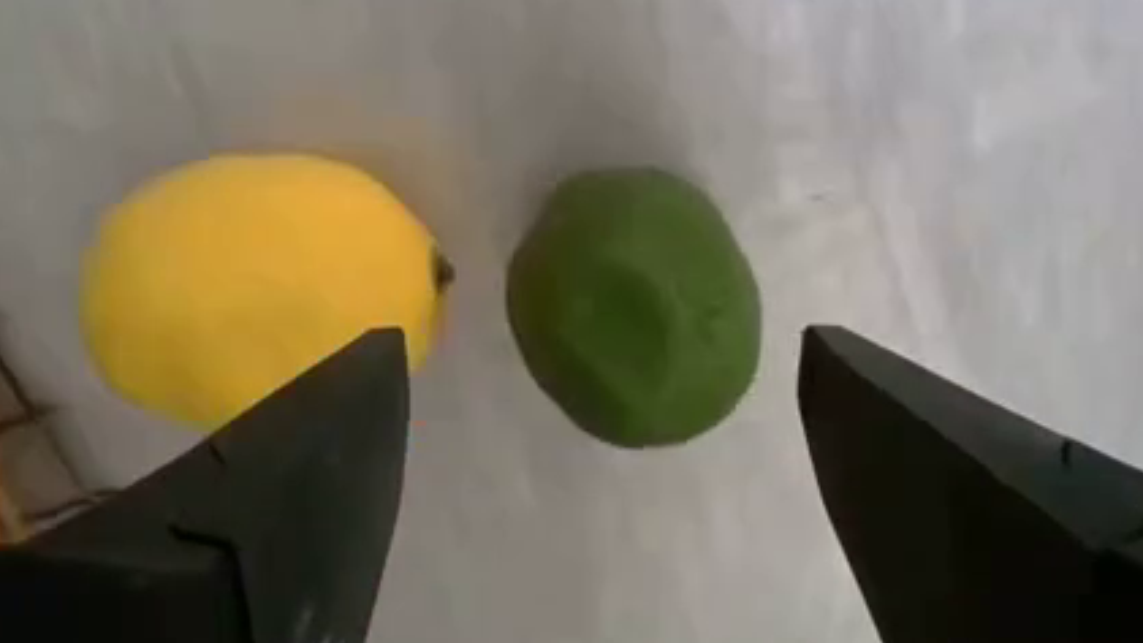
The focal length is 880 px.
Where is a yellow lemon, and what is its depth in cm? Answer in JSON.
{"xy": [256, 280], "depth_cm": 15.1}
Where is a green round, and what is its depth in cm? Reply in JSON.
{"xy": [636, 302], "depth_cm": 15.2}
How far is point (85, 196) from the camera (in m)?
0.20
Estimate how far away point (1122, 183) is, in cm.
18.3
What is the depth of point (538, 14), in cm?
17.9
